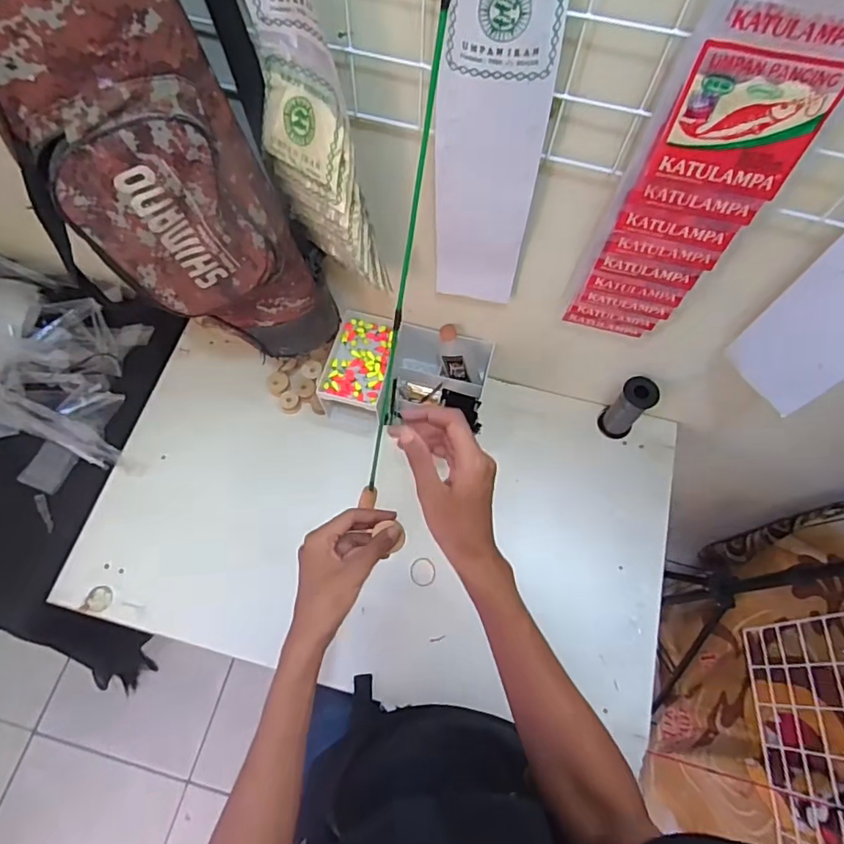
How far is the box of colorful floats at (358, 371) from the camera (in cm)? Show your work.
Endpoints: (363, 313), (344, 426)
Actual size: about 17.5 cm
Size in the image = sqrt((363 - 344)^2 + (426 - 313)^2) = 115 px
Focal length: about 540 px
Depth = focal length * actual size / size in the image = 540 * 17.5 / 115 = 82.2 cm
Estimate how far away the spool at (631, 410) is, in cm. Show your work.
Endpoints: (652, 380), (602, 433)
Actual size: about 10.8 cm
Size in the image = sqrt((652 - 602)^2 + (433 - 380)^2) = 73 px
Depth = focal length * actual size / size in the image = 540 * 10.8 / 73 = 79.9 cm
